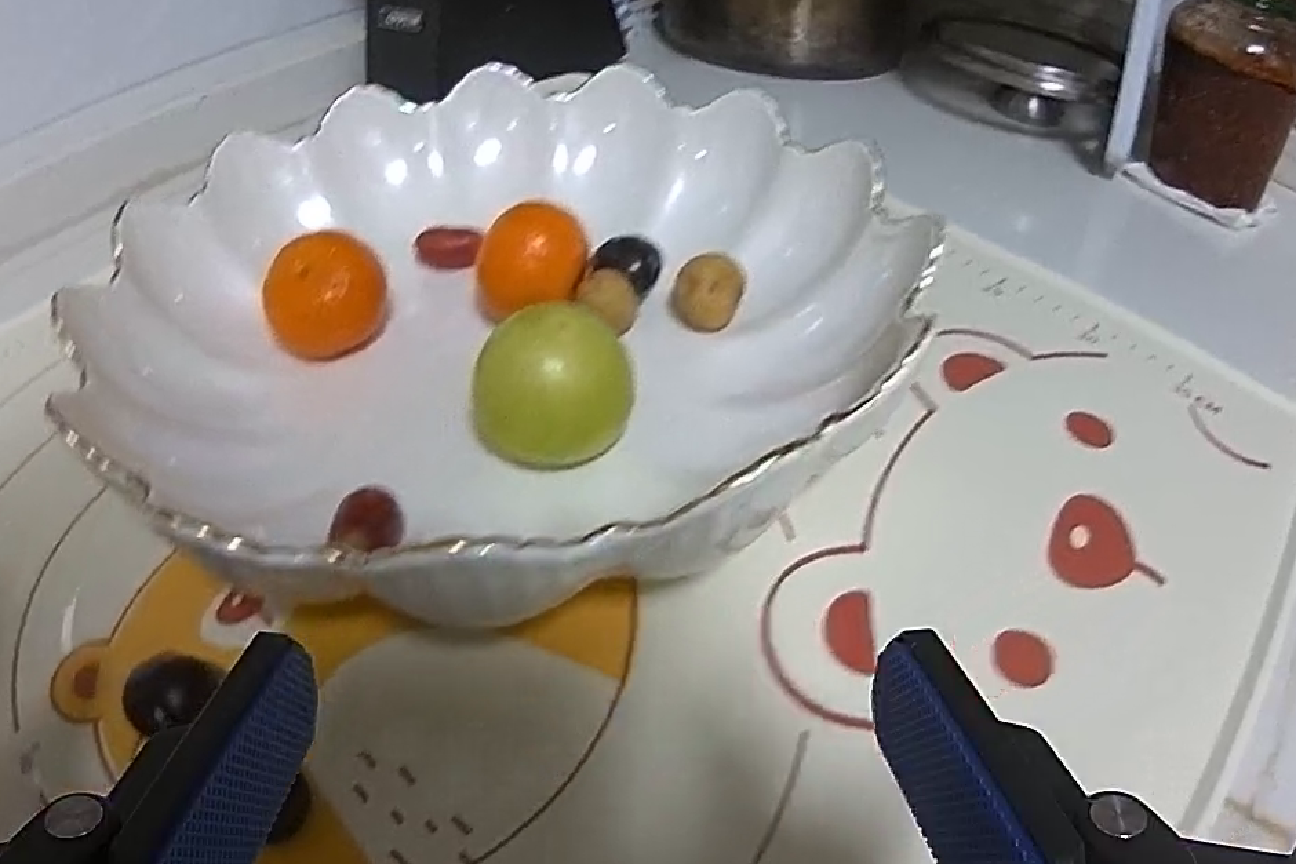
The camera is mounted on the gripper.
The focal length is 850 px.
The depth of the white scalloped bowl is 267 mm.
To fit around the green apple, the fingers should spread 47 mm.
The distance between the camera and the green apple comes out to 238 mm.
